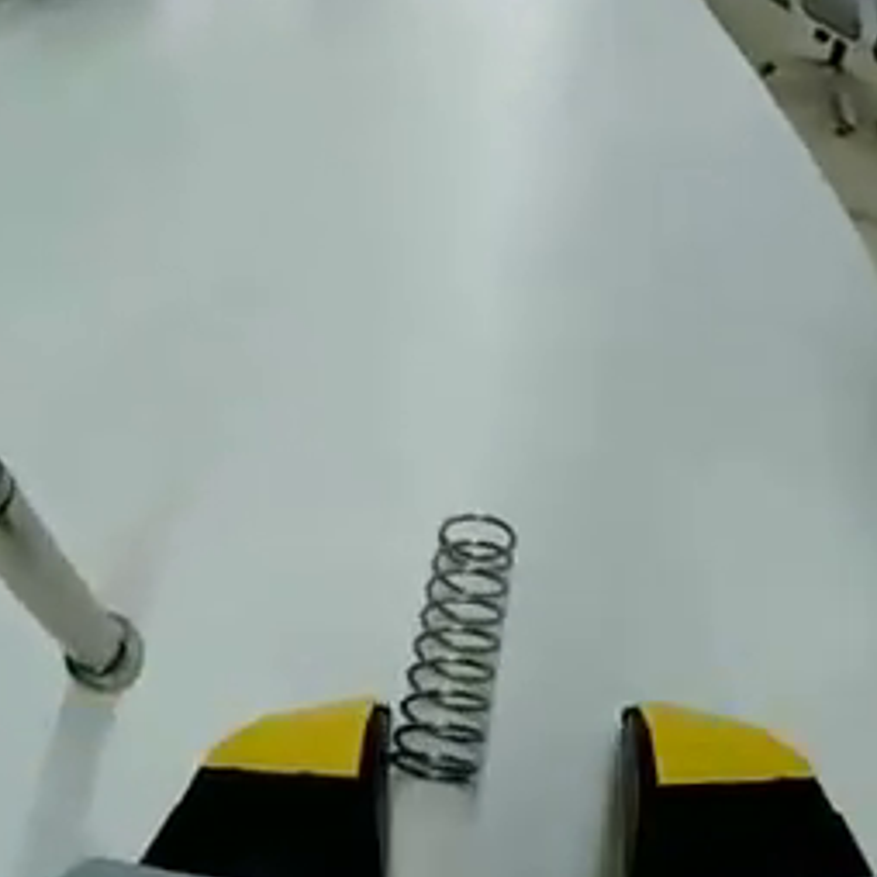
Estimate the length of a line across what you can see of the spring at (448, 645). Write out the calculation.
True size ≈ 1.7 cm
Endpoints: (414, 639), (499, 654)
Apparent size = √((499 − 414)² + (654 − 639)²) = 86 px
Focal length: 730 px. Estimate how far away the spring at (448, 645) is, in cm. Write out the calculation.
Depth = focal length × true size ÷ apparent size = 730 × 1.7 ÷ 86 = 14.4 cm
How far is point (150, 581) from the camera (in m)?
0.133
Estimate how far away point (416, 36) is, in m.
0.376
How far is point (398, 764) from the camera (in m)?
0.115
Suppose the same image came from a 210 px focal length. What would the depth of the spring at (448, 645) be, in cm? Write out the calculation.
Depth = focal length × true size ÷ apparent size = 210 × 1.7 ÷ 86 = 4.2 cm
